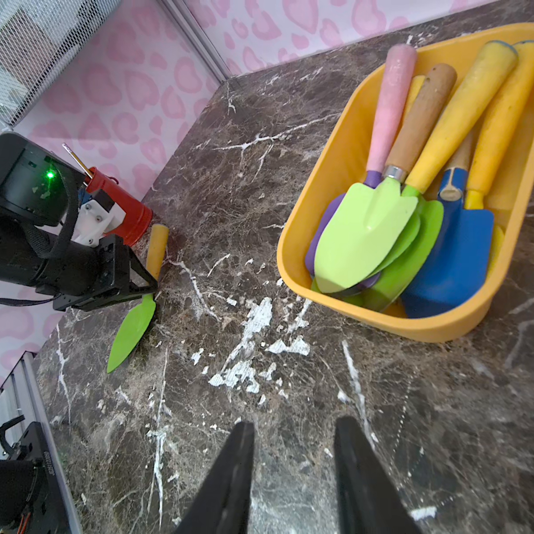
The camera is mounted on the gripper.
The breadth of the longest yellow handle at (x=494, y=62) is about 2 centimeters.
From where the picture was taken, the longest yellow handle at (x=494, y=62) is about 20 centimeters away.
